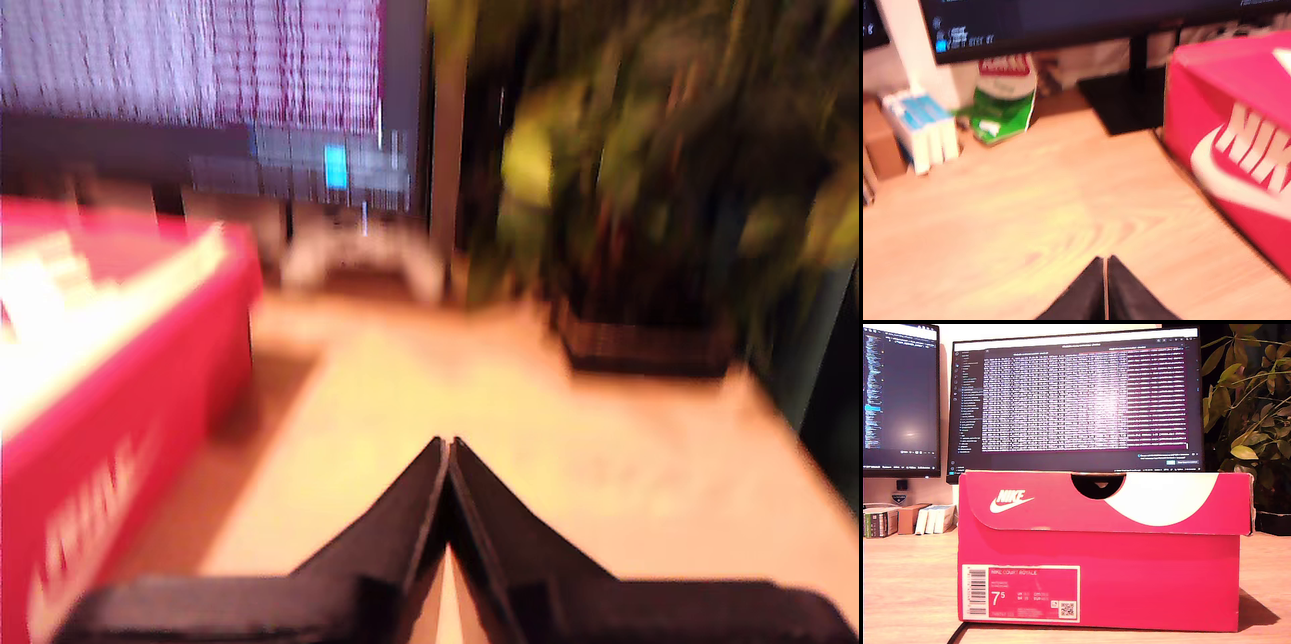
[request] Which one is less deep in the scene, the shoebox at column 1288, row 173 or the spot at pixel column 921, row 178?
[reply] the shoebox at column 1288, row 173
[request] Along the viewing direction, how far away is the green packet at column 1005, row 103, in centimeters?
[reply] 58.1 cm
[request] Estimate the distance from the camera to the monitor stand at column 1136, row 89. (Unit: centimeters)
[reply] 62.1 cm
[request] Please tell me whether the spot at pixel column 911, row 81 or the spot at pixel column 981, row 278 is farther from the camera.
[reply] the spot at pixel column 911, row 81
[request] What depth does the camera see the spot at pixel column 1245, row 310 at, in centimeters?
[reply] 29.9 cm
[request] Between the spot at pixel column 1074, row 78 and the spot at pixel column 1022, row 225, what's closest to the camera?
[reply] the spot at pixel column 1022, row 225
